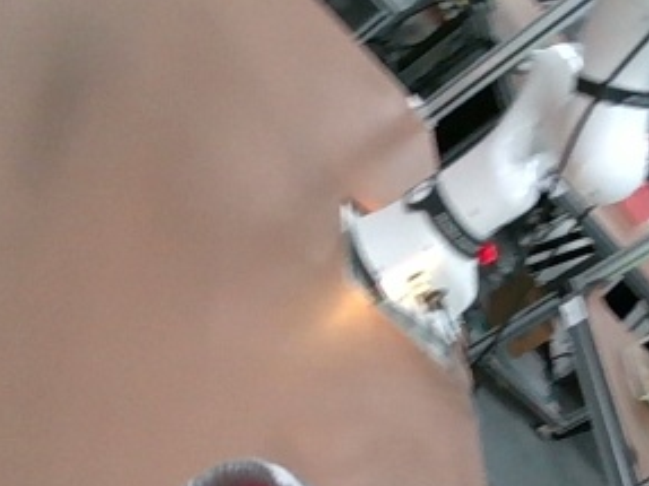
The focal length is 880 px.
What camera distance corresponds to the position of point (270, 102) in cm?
128.4

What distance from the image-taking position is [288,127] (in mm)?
1286

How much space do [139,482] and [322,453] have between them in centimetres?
25.3

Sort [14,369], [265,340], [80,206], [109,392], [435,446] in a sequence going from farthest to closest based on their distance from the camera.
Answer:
[435,446], [265,340], [80,206], [109,392], [14,369]

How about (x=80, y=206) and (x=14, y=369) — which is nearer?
(x=14, y=369)

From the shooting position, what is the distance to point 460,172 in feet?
3.81

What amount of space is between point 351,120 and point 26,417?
0.97 metres

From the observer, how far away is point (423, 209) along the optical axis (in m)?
1.19

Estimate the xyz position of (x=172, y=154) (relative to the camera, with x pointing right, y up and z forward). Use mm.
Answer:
(-167, 97, 998)

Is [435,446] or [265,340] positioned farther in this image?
[435,446]

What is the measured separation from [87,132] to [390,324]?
19.05 inches

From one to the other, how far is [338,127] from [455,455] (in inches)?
23.17

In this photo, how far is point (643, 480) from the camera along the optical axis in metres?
1.69

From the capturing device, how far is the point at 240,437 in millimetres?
803

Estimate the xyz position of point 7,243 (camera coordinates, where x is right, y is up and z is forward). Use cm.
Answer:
(-25.3, -0.1, 72.3)

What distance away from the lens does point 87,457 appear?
0.65m

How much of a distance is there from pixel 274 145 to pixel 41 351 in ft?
1.95

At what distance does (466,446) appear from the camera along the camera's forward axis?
115.1cm

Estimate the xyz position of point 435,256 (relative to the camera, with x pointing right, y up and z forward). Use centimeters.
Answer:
(15.2, -1.9, 118.6)

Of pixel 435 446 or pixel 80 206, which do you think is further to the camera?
pixel 435 446

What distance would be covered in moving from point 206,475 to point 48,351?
1.872 ft

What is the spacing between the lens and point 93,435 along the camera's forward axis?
673 mm

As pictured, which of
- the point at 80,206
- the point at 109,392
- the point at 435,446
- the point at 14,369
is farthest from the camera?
the point at 435,446
